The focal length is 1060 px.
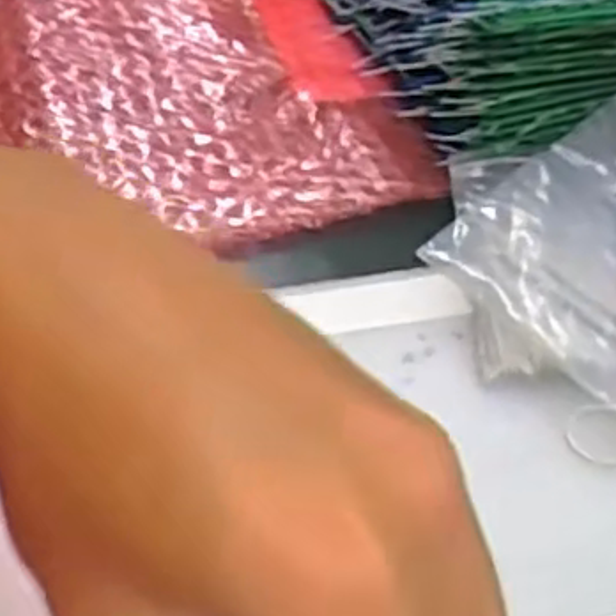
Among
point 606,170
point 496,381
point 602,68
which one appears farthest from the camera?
point 602,68

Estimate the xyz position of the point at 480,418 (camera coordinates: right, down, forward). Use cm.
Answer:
(5.5, 3.5, 33.9)

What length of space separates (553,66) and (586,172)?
5.7 centimetres

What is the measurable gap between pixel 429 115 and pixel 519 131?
0.120 ft

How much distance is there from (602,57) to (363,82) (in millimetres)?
99

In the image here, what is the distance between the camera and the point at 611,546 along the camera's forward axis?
31.0cm

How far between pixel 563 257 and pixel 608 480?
0.248ft

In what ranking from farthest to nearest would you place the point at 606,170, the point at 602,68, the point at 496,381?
the point at 602,68, the point at 606,170, the point at 496,381

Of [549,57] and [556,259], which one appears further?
[549,57]

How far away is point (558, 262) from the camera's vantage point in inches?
13.95

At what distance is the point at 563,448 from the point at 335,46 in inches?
9.06

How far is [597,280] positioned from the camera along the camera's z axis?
34.9cm

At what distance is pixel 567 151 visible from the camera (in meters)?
0.387

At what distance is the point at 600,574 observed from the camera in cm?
30.4

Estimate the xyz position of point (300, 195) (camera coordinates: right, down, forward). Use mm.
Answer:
(-3, -43, 409)

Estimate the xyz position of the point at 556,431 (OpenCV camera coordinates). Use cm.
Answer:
(7.9, 3.9, 33.7)

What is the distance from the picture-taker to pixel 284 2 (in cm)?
50.0

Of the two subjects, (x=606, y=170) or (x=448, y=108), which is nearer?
(x=606, y=170)

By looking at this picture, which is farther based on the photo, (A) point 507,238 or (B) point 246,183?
(B) point 246,183

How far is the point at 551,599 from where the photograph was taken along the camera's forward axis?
11.67 inches

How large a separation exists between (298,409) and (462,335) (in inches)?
7.67

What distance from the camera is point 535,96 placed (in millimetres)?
422

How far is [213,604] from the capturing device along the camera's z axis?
0.553ft
